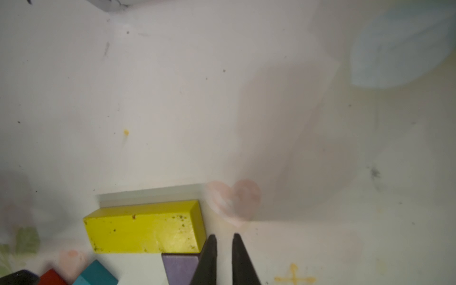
> Based on this wrist cam shot, is the teal block at pixel <95, 275> left of where the TCP is now?
1: No 2: Yes
2
> What is the depth gap between the gripper fingertips and the yellow block at pixel <162, 227>, along the approach direction only in m? Round it.
0.01 m
> Within 0.02 m, is the end effector aimed at the yellow block at pixel <162, 227>?
1: Yes 2: No
2
